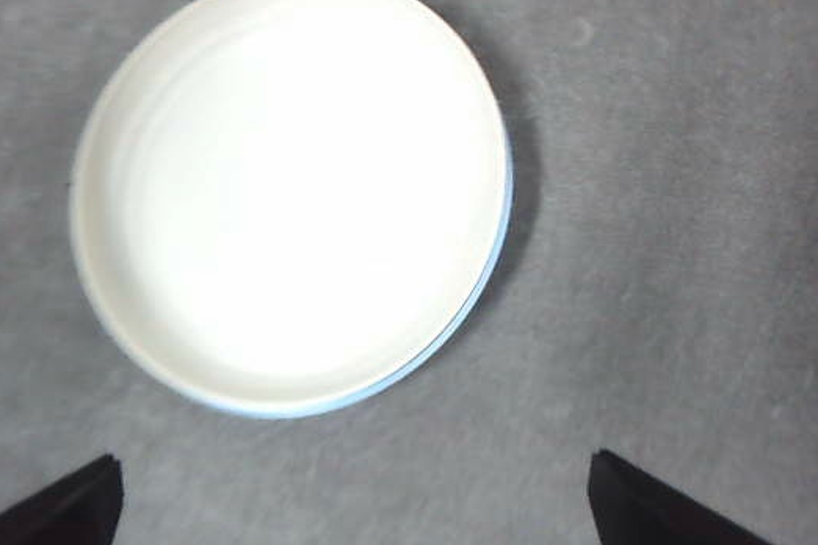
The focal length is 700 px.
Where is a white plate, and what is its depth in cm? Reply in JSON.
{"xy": [292, 174], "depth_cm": 35.0}
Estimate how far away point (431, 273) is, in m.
0.317
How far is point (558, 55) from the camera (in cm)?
33.2
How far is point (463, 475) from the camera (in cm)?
29.9
